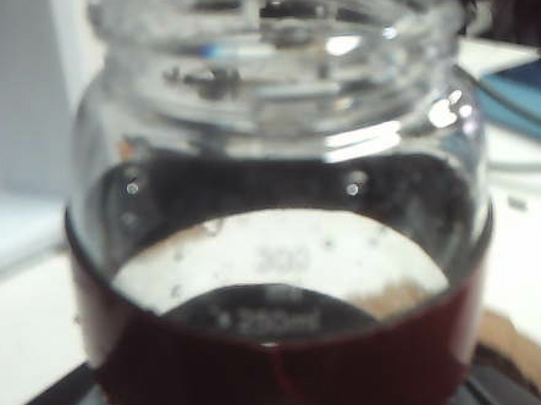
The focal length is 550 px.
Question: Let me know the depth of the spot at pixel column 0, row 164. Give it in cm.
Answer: 33.0 cm from the camera.

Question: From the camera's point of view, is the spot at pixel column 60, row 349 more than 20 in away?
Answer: no

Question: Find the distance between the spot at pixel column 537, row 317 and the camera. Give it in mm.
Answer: Its depth is about 284 mm.

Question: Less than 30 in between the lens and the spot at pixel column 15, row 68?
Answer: yes

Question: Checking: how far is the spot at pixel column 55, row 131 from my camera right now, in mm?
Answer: The spot at pixel column 55, row 131 sits about 312 mm away.

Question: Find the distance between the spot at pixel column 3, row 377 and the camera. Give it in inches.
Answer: 10.2 in or so.

